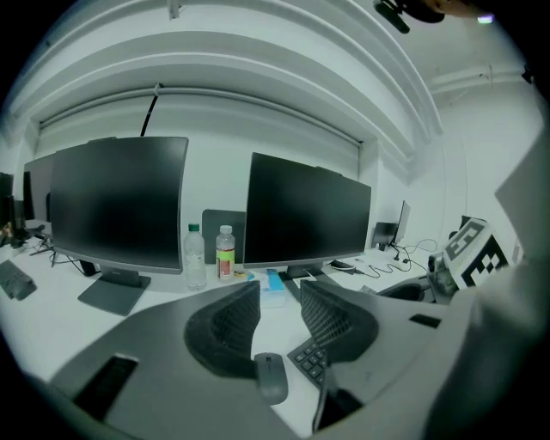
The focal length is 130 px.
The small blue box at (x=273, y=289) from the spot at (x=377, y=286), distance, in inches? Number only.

18.9

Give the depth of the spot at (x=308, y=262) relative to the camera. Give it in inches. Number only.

16.4

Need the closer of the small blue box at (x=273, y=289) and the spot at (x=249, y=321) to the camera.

spot at (x=249, y=321)

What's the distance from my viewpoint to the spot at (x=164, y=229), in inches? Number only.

9.2

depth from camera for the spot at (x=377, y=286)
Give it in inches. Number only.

18.0

